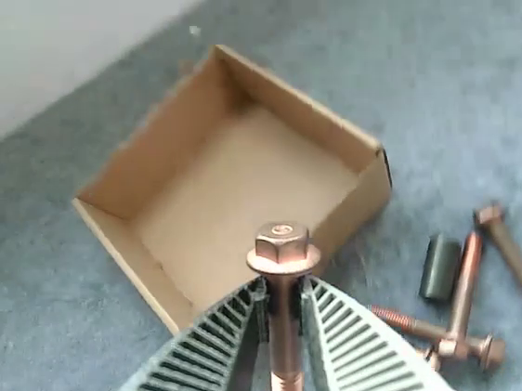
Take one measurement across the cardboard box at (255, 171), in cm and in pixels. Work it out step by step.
Actual size ≈ 15.2 cm
Endpoints: (140, 293), (319, 104)
Size in pixels = sqrt((319 - 140)^2 + (293 - 104)^2) = 260 px
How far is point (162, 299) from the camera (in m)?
0.242
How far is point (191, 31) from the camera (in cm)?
39.4
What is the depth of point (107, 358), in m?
0.288
